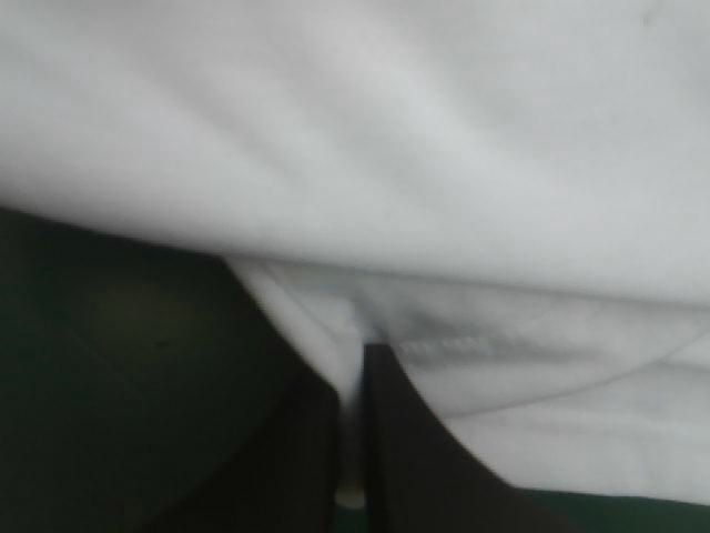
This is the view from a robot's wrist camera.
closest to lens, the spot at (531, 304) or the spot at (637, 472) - The spot at (531, 304).
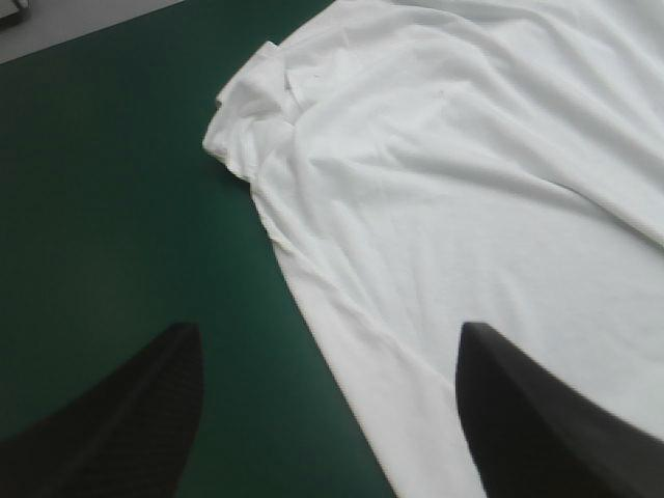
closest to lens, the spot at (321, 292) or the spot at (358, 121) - The spot at (321, 292).
